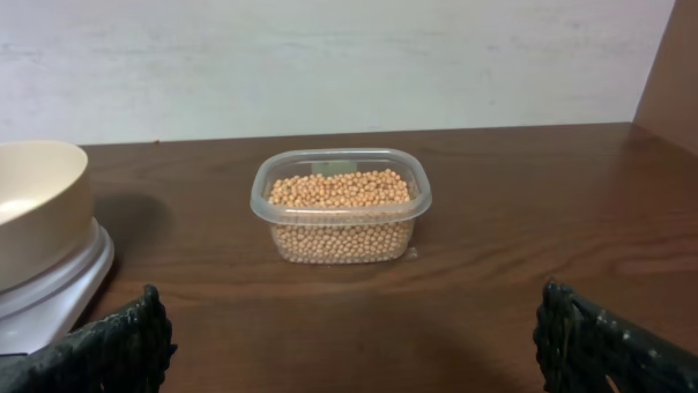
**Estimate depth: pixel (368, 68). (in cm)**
56.4 centimetres

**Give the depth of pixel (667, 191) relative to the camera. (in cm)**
45.3 centimetres

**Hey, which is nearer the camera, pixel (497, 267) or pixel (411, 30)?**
pixel (497, 267)

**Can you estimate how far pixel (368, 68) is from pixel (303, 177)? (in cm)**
27.4 centimetres

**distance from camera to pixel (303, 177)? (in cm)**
36.5 centimetres

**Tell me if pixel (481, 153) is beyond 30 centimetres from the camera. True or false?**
true

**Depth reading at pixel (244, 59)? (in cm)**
54.0 centimetres

